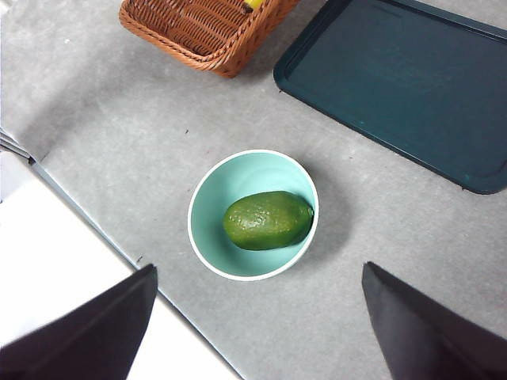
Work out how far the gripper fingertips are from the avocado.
about 18.8 cm
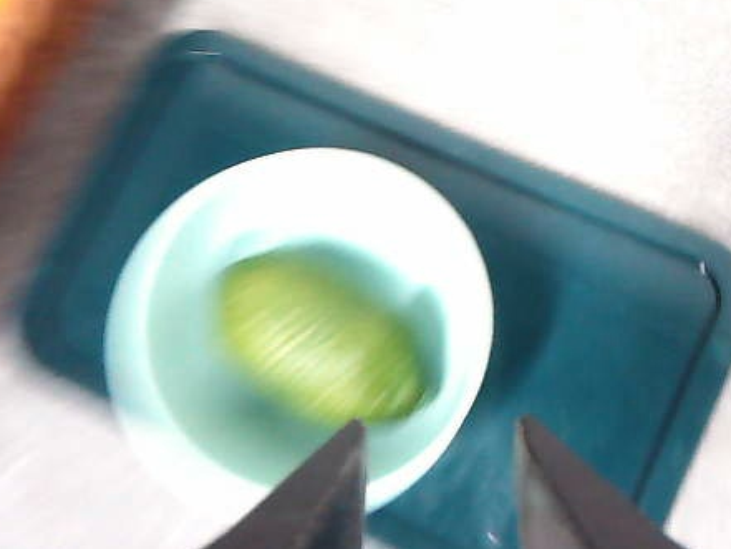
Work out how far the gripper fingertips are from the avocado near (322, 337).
about 12.6 cm
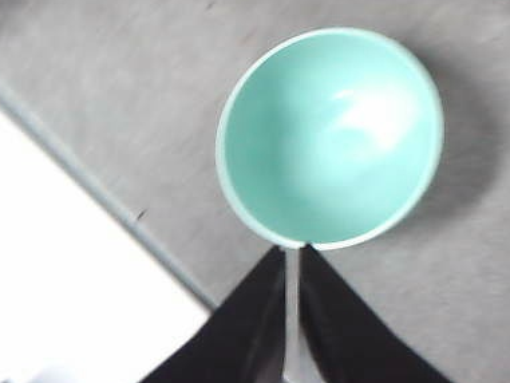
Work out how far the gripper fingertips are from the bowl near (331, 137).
about 24.3 cm
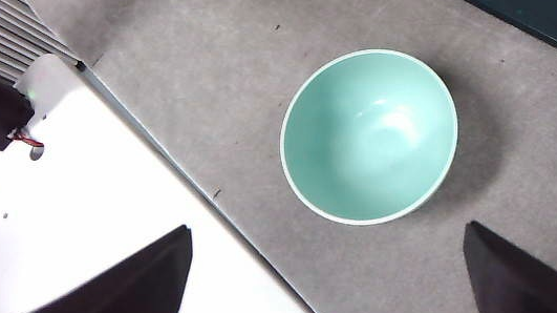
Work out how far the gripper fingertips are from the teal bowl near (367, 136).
about 24.1 cm
